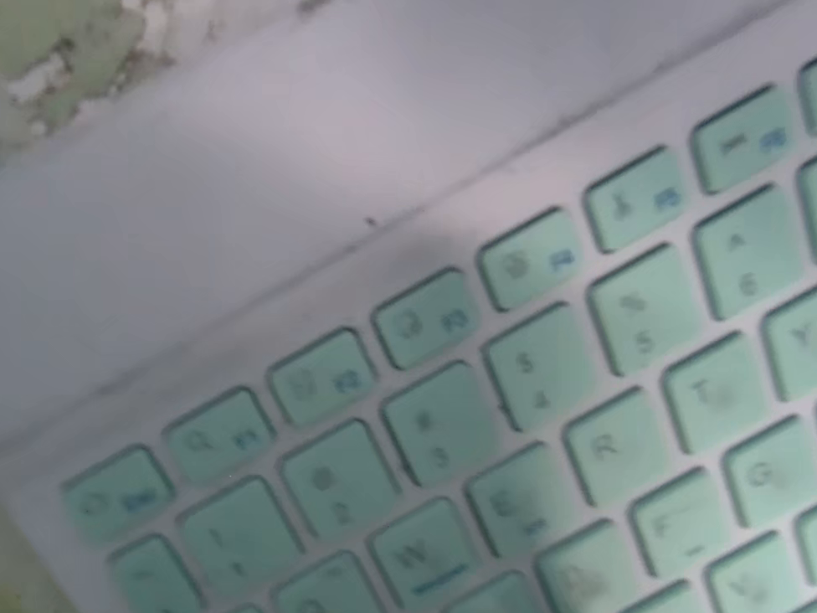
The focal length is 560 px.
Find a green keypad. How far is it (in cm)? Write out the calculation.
Location: (539, 363)
Edges: (520, 324), (564, 411)
Apparent span = √((564 - 520)² + (411 - 324)²) = 97 px
Real span ≈ 1.5 cm
Distance from the camera = focal length · real span / apparent span = 560 · 1.5 / 97 = 8.7 cm
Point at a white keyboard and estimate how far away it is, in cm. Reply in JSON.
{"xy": [696, 421], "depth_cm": 9.2}
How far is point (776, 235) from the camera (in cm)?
8.7
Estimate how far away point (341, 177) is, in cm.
8.1
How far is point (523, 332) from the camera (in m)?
0.087
